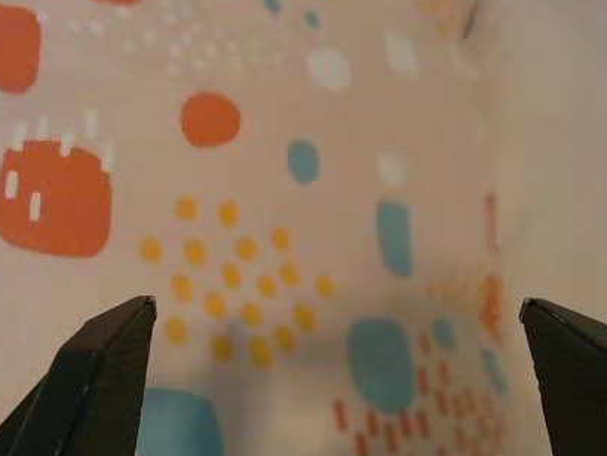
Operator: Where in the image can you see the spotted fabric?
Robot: (258, 269)
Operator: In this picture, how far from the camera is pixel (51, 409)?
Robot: 74 mm
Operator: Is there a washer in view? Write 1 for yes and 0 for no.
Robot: 0
